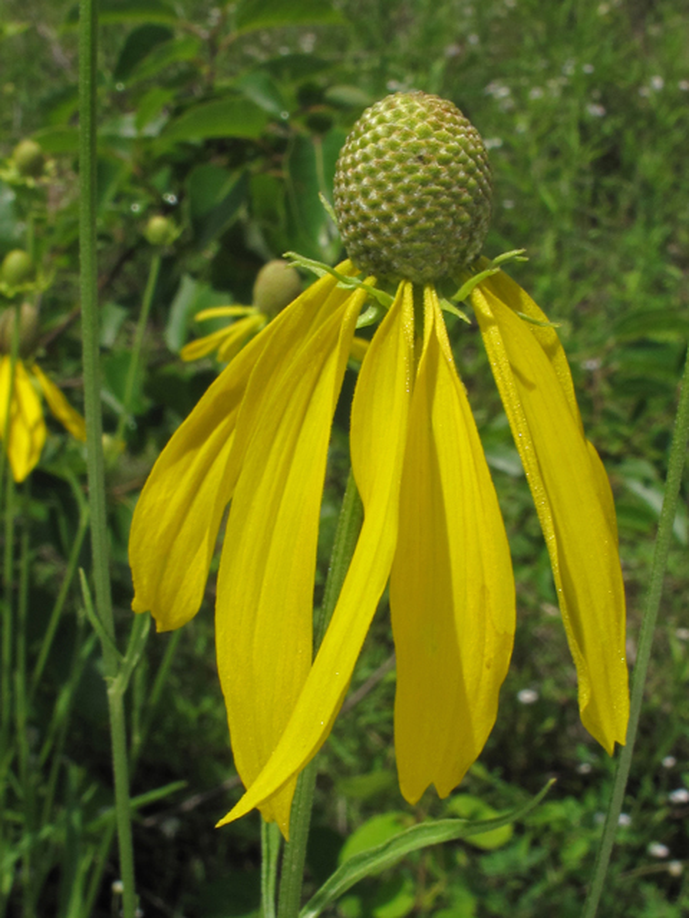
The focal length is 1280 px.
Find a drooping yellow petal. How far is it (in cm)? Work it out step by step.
Position in the image: (369, 551)
Edge pixels: (261, 805), (408, 284)
Size in the image = √((408 - 261)² + (805 - 284)²) = 541 px
Real size ≈ 4.5 cm
Depth = focal length × real size / size in the image = 1280 × 4.5 / 541 = 10.6 cm
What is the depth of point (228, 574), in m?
0.12
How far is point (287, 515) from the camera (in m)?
0.12
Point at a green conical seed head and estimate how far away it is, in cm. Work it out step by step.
Position in the image: (412, 190)
Edge pixels: (411, 280), (415, 92)
Size in the image = √((415 - 411)² + (280 - 92)²) = 188 px
Real size ≈ 1.9 cm
Depth = focal length × real size / size in the image = 1280 × 1.9 / 188 = 12.9 cm
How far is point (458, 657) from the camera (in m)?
0.11
